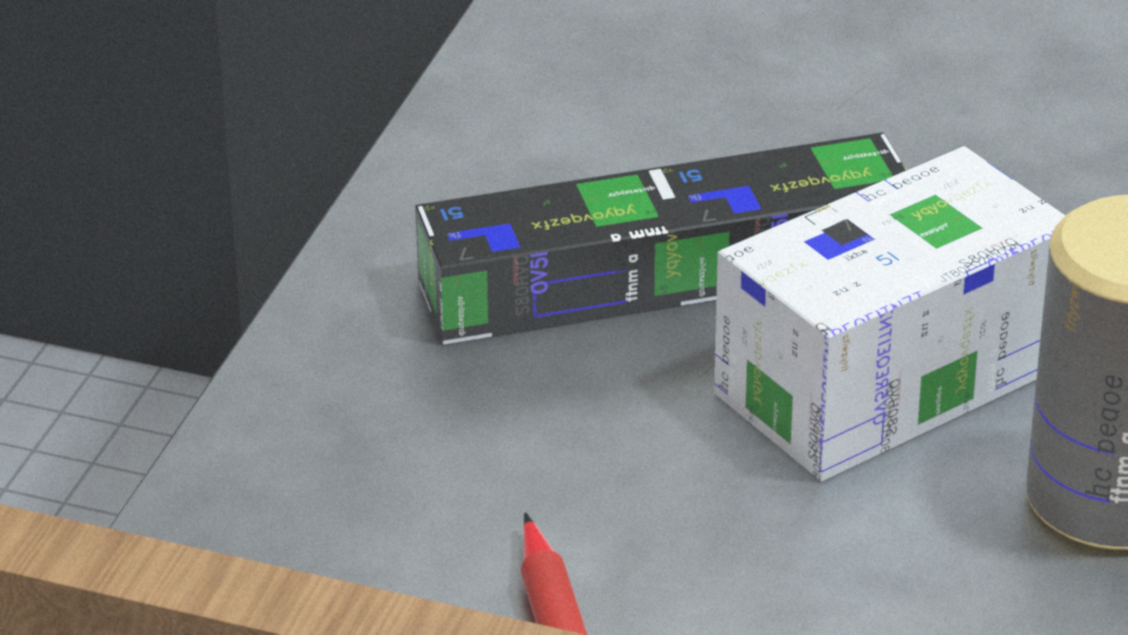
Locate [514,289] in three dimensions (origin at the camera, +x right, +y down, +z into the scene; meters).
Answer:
(-0.020, -0.011, 1.372)

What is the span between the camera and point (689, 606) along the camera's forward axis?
1.251 metres

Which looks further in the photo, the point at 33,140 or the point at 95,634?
the point at 33,140

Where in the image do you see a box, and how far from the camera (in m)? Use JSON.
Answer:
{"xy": [621, 235], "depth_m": 1.373}

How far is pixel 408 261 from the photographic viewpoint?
4.680 feet

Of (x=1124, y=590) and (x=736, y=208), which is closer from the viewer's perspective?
(x=1124, y=590)

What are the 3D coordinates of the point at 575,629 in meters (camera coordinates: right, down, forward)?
(0.004, 0.112, 1.217)

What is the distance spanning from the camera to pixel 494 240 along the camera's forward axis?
53.96 inches

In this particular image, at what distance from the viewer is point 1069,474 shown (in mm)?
1258

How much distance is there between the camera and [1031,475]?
128.4 centimetres

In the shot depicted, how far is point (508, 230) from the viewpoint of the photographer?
1.376 m

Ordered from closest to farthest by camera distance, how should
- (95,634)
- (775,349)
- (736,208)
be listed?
(95,634) → (775,349) → (736,208)

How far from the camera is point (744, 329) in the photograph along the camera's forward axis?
4.313 feet

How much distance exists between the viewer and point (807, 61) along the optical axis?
1550mm

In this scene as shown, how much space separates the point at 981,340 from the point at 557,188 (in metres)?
0.193

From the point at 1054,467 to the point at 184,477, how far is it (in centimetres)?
33.3

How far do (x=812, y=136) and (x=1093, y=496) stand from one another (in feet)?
0.974

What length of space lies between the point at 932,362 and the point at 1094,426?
0.299 feet
